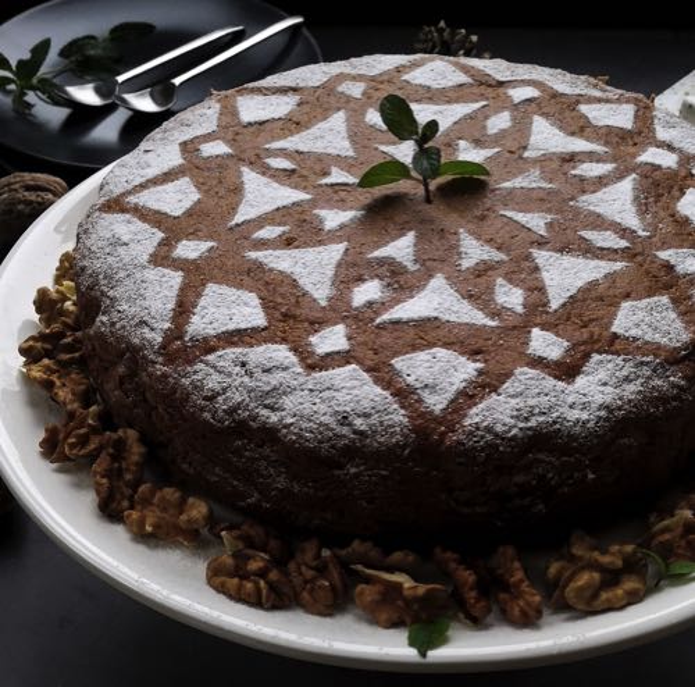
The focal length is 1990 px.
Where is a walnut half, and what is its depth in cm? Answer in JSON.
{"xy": [399, 598], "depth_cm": 70.0}
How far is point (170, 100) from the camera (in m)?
1.10
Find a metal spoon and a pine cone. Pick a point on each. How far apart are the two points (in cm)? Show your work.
Metal spoon: at (116, 82), depth ≈ 110.0 cm
Pine cone: at (448, 42), depth ≈ 107.6 cm
Gap in the image plane ≈ 18.4 cm
Depth gap = 110.0 - 107.6 = 2.4 cm
Straight-line distance = sqrt(gap in the image plane^2 + depth gap^2) = sqrt(18.4^2 + 2.4^2) = 18.6 cm
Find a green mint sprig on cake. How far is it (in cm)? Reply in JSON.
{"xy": [421, 155], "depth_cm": 78.4}
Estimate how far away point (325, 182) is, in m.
0.81
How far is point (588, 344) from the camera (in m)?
0.73
